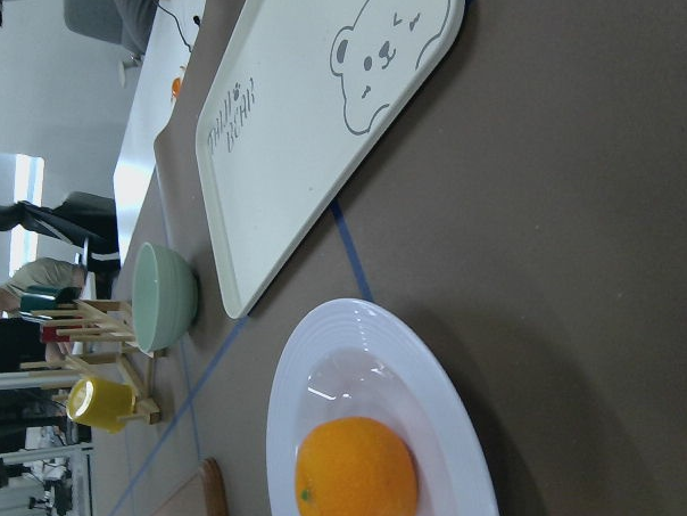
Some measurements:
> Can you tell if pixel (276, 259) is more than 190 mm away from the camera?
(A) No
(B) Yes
(B) Yes
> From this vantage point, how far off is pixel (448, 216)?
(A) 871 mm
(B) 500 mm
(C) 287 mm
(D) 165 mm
(C) 287 mm
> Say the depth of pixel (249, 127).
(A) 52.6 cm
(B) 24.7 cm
(A) 52.6 cm
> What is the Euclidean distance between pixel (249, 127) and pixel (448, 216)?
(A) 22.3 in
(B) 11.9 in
(B) 11.9 in
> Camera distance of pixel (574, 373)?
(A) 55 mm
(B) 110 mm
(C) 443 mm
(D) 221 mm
(D) 221 mm
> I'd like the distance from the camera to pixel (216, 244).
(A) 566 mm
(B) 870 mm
(A) 566 mm
